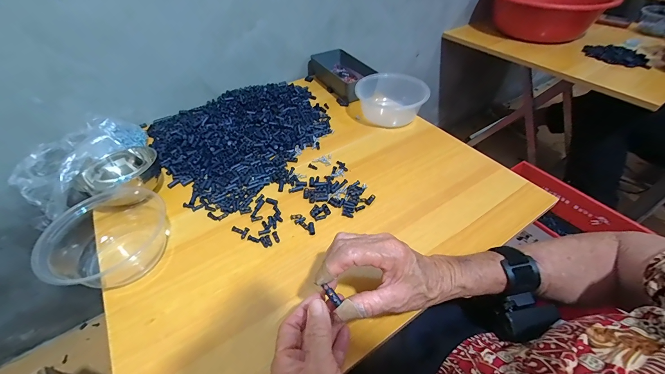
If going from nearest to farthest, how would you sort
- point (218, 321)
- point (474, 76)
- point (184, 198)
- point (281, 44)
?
point (218, 321), point (184, 198), point (281, 44), point (474, 76)

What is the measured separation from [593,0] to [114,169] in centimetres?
117.3

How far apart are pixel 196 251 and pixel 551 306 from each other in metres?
0.428

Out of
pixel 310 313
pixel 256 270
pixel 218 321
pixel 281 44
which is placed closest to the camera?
pixel 310 313

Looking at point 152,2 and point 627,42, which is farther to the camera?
point 627,42

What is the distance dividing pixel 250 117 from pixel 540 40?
36.66 inches

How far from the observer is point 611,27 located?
93.2 centimetres

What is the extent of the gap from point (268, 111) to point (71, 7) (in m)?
0.333

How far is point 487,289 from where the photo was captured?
0.308 m

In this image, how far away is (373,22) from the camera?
80.4cm

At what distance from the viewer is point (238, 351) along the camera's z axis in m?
0.306

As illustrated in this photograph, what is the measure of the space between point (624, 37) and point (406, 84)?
0.890m

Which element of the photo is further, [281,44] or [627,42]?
[627,42]

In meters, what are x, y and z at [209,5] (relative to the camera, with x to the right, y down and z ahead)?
(-0.233, -0.344, 0.549)

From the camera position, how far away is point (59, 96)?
0.495 meters

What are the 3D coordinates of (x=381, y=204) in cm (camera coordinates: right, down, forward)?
(7.4, 2.6, 44.3)

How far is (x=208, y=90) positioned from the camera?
639mm

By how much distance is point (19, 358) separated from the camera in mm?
763

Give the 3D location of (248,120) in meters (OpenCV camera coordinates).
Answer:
(-0.170, -0.134, 0.584)

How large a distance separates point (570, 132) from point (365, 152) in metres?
1.114

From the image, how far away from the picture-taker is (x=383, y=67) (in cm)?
90.9

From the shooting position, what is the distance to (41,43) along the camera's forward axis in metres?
0.444

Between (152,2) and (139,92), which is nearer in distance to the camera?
(152,2)
